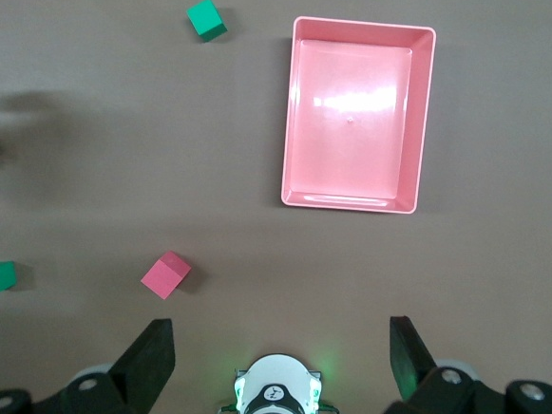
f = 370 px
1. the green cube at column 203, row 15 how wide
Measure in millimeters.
52 mm
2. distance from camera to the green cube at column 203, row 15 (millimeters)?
658 mm
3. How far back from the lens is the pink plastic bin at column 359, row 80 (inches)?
28.4 in
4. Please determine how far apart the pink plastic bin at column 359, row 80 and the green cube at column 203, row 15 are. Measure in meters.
0.312 m
